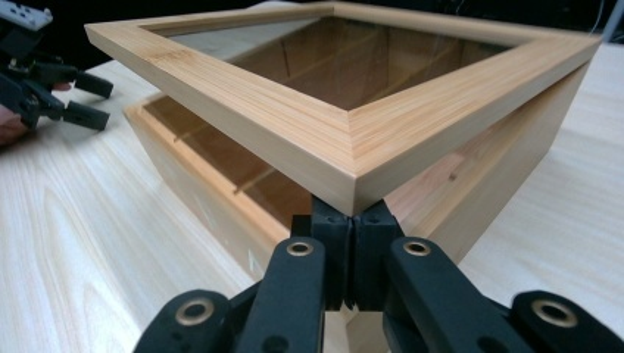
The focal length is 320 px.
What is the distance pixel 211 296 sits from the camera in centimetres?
6.1

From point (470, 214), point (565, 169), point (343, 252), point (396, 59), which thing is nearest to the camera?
point (343, 252)

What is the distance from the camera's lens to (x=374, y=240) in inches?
2.99

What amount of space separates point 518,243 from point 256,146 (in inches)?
7.13

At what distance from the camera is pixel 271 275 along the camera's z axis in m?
0.06

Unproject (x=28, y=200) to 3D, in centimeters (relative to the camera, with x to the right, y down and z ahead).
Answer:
(-26.3, 2.2, 29.5)

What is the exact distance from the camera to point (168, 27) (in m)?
0.24

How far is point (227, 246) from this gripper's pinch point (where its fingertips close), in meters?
0.12

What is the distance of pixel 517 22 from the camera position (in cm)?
184.3

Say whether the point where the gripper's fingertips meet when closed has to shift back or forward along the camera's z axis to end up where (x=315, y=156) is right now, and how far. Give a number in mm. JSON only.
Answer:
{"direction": "back", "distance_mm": 31}

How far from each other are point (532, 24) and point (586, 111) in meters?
1.96

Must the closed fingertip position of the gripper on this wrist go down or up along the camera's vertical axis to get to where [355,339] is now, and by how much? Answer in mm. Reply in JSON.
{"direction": "down", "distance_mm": 42}

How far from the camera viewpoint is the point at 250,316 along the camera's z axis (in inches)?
2.09

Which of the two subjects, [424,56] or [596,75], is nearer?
[424,56]

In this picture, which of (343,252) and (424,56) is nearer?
(343,252)

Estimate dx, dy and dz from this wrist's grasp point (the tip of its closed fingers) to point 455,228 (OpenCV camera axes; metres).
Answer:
(0.055, 0.015, 0.029)

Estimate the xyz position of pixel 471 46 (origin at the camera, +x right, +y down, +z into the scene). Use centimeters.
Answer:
(12.0, -9.8, 23.7)

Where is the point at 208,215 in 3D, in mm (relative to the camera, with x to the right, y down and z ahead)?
(-64, 24, 201)

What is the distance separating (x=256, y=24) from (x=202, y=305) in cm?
27.7

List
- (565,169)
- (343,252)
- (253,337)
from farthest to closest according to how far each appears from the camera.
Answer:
(565,169), (343,252), (253,337)

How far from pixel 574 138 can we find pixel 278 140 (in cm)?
28.0

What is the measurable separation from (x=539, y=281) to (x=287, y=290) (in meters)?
0.18

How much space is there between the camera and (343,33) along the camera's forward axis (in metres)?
0.32

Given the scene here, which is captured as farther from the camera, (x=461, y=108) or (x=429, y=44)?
(x=429, y=44)

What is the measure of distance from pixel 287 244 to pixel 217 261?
16.1cm

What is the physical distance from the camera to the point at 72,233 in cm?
25.6

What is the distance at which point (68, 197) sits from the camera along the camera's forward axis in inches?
11.46
